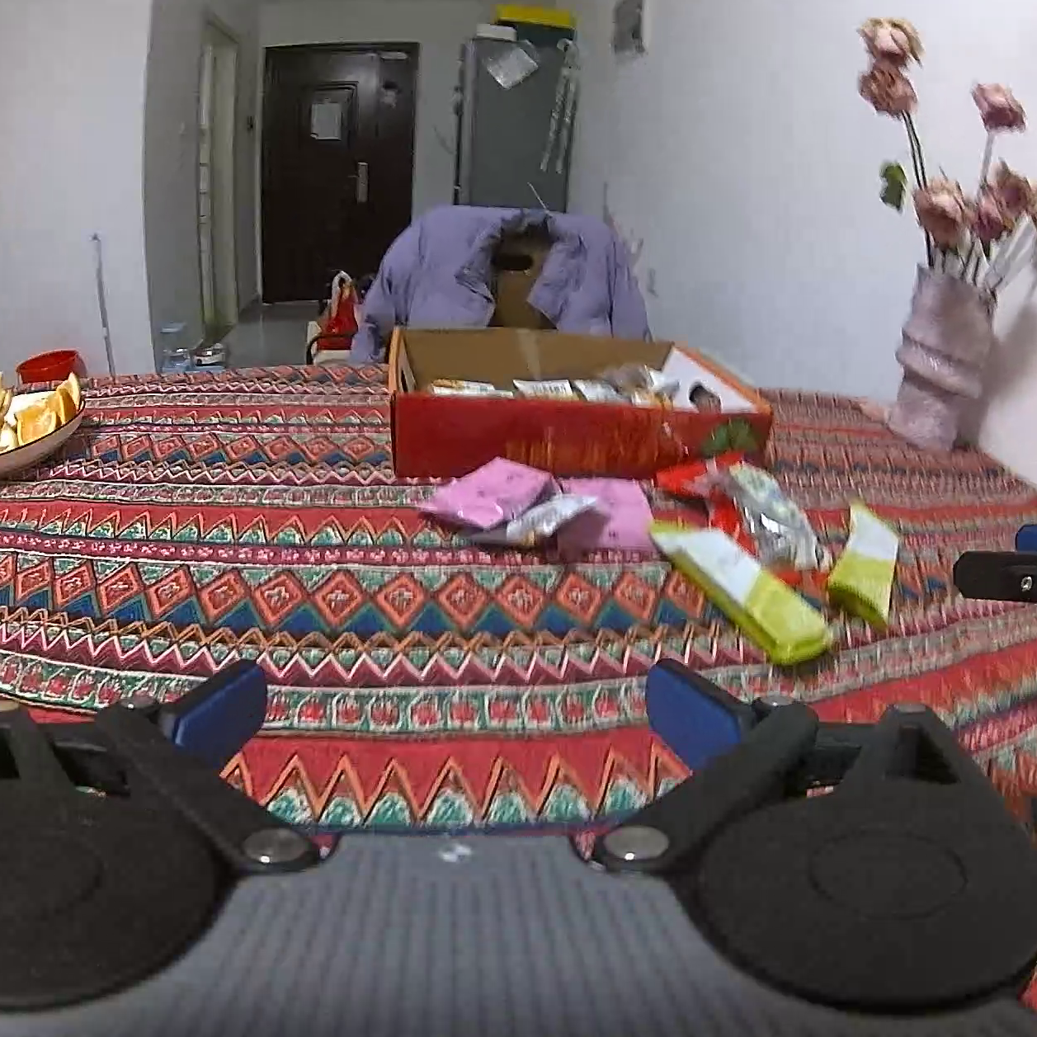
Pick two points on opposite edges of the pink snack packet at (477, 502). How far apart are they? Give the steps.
True size ≈ 7.6 cm
Opposite edges: (443, 521), (538, 470)
Size in pixels = √((538 − 443)² + (521 − 470)²) = 108 px
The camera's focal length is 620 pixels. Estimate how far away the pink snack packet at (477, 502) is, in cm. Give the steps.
Depth = focal length × true size / size in pixels = 620 × 7.6 / 108 = 43.6 cm
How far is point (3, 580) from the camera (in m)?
0.336
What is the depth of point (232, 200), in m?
3.609
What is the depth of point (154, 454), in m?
0.507
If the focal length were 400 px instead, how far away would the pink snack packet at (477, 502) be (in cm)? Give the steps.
Depth = focal length × true size / size in pixels = 400 × 7.6 / 108 = 28.1 cm
